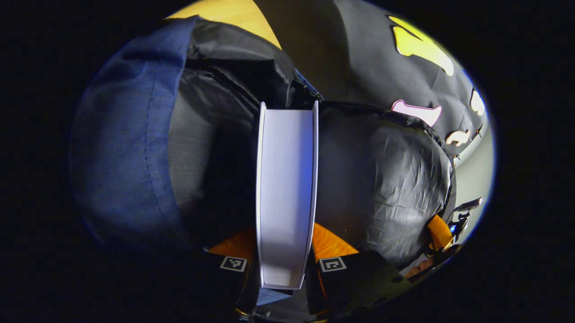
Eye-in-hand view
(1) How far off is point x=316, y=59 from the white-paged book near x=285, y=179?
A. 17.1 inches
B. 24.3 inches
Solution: A. 17.1 inches
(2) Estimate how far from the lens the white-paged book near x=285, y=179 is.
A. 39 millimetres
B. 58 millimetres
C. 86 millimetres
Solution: C. 86 millimetres
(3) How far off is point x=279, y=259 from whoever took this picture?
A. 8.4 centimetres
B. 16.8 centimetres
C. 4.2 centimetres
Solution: A. 8.4 centimetres
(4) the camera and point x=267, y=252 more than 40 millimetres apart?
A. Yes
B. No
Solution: A. Yes
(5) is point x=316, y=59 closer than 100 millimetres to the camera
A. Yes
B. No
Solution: B. No
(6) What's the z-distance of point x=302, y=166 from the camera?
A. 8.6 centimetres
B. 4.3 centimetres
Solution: A. 8.6 centimetres
